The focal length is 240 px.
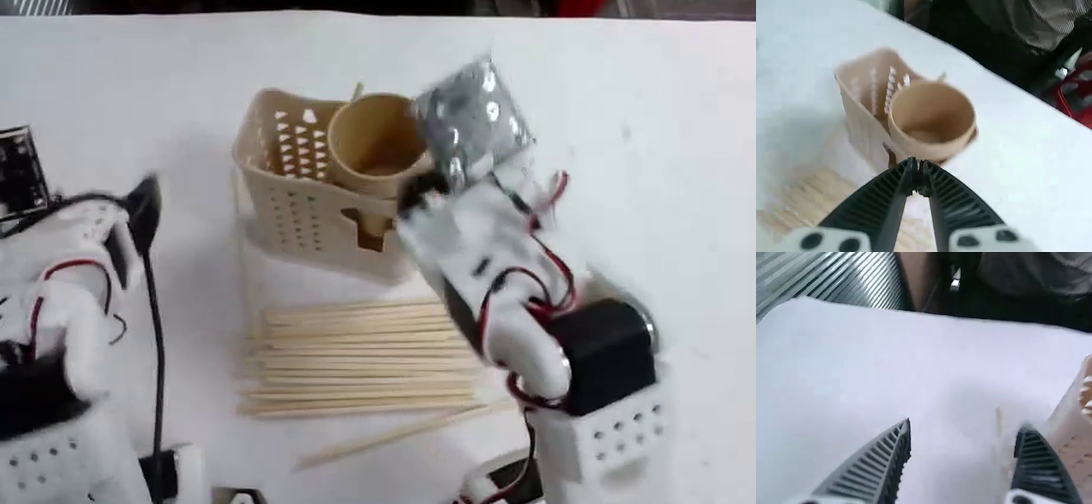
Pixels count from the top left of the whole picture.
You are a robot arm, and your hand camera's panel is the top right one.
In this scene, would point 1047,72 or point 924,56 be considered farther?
point 1047,72

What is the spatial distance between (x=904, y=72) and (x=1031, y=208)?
294 mm

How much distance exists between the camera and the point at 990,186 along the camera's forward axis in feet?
1.269

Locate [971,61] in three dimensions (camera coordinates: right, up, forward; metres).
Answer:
(0.108, 0.133, 0.518)

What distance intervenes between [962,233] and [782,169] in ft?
1.126

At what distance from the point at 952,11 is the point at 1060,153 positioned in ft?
1.756

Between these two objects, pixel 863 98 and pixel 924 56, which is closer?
pixel 863 98

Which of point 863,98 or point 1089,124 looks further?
point 1089,124

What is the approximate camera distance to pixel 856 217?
0.086 metres

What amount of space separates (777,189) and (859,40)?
32.3 centimetres

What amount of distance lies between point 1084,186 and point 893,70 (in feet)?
1.266

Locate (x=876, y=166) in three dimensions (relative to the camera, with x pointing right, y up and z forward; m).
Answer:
(-0.065, -0.063, 0.343)

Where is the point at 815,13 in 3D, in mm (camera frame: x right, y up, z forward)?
(-226, 234, 514)

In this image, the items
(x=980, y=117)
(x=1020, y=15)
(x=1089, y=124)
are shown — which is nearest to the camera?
(x=980, y=117)

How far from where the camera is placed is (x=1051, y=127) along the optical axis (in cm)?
46.8

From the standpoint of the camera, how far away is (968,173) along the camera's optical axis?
1.281 feet

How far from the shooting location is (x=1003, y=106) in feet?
1.546

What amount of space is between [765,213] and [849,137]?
0.478ft

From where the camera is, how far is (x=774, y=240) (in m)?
0.299

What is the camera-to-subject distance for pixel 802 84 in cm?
43.3

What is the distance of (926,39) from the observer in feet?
1.739

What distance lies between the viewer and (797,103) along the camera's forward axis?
410 millimetres

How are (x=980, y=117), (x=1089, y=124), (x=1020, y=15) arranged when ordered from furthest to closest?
(x=1089, y=124), (x=1020, y=15), (x=980, y=117)
